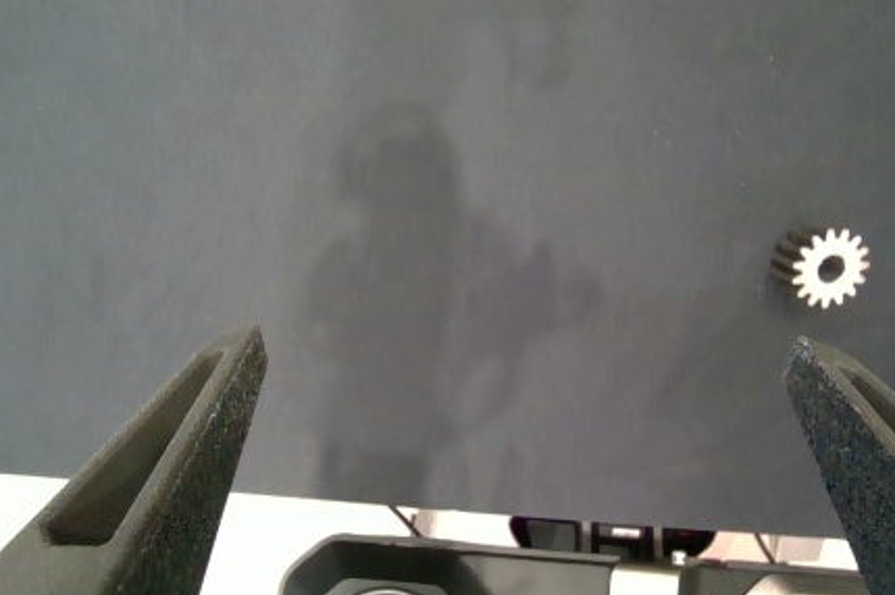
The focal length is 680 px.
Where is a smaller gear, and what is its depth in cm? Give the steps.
Position in the image: (819, 261)
Endpoints: (816, 231), (825, 307)
Size in pixels = √((825 − 816)² + (307 − 231)²) = 77 px
Actual size ≈ 4.1 cm
Distance from the camera = focal length × actual size ÷ size in pixels = 680 × 4.1 ÷ 77 = 36.2 cm
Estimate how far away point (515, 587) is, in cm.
47.5
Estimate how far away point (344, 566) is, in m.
0.461
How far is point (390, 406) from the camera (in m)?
0.393
